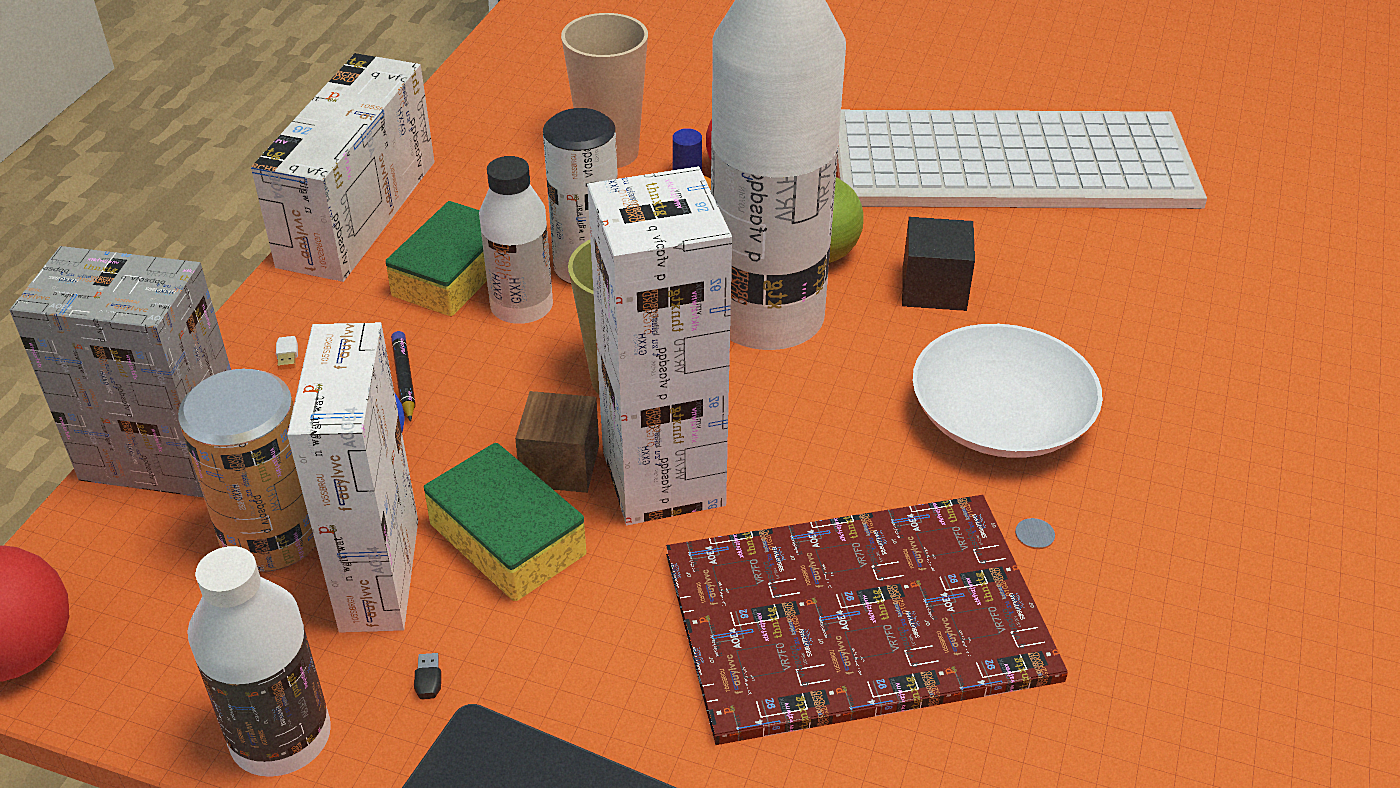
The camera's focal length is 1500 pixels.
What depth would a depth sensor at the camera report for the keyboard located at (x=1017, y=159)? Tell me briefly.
Approximately 1.265 m.
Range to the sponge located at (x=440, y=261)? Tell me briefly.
Estimated at 1.130 m.
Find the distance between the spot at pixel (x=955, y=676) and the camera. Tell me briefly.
0.885 m from the camera.
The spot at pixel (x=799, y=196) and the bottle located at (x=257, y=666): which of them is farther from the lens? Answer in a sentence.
That's the spot at pixel (x=799, y=196).
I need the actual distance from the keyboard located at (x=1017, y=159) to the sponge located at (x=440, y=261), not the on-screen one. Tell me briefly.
~0.494 m
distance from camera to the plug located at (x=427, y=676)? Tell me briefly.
0.884 m.
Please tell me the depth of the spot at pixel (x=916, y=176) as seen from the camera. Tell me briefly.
Approximately 1.246 m.
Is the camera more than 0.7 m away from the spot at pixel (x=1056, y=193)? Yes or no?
Yes.
